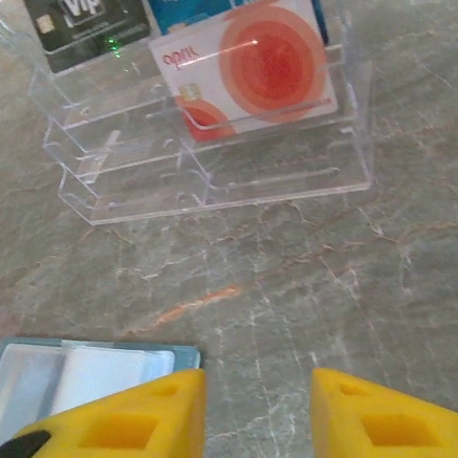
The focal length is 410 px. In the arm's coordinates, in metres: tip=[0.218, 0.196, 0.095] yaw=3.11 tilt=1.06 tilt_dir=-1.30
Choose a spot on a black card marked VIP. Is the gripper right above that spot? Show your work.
Black card marked VIP: at (86, 13)
Where the gripper would land: (361, 421)
Gap right in the image ≈ -0.108 m
Gap up in the image ≈ 0.215 m
Image right, in the arm's axes = (cos(yaw), sin(yaw)) = (cos(3.11), sin(3.11)) = (-1.000, 0.032)
Image up, in the arm's axes = (-sin(yaw), cos(yaw)) = (-0.032, -1.000)
Move = gap right * image right + gap up * image up = -0.108 * (-1.000, 0.032) + 0.215 * (-0.032, -1.000) = (0.101, -0.218) m
New position = tip + move = (0.218, 0.196) + (0.101, -0.218) = (0.319, -0.022) m
Length of the move = sqrt(0.101^2 + (-0.218)^2) = 0.240 m
Lined up (within 0.02 m)? 0.240 >= 0.02, so no
